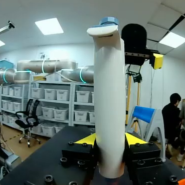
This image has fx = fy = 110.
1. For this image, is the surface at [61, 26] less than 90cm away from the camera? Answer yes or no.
No.
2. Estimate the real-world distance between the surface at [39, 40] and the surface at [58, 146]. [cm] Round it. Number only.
320
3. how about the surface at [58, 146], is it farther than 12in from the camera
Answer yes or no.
Yes.
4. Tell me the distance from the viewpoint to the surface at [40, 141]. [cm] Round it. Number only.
205
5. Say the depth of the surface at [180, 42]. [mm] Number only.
1742
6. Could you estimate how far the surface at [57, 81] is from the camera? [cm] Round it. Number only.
231
